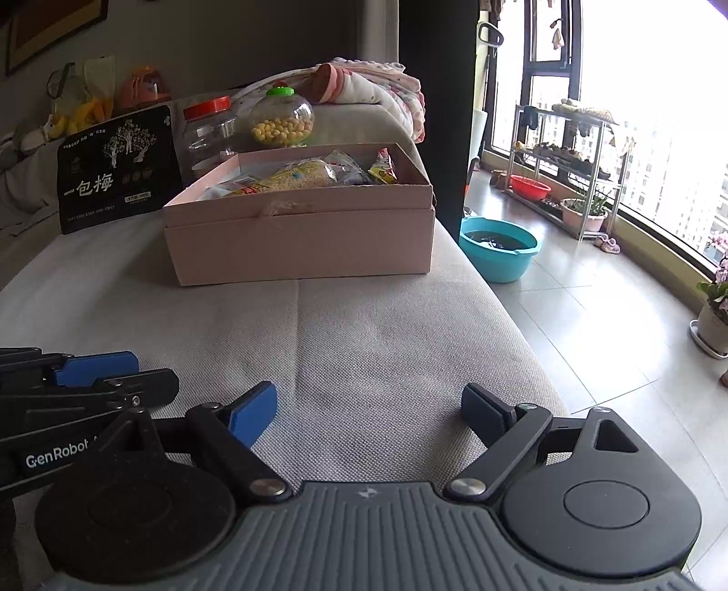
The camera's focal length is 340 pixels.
Q: The surface at 458,140 and the surface at 656,308: distance in millimeters? Digits only.
A: 1268
Q: Need depth of the surface at 656,308 from the camera. [millimeters] Digits only.
A: 1222
Q: From the camera's viewpoint, is the surface at 306,141 closer in than the surface at 479,431? (yes/no)
A: No
Q: The surface at 369,217 is how far from the camera in millimeters? Digits only.
A: 225
Q: Pick the farther one: the surface at 178,349 or the surface at 458,140.
A: surface at 458,140
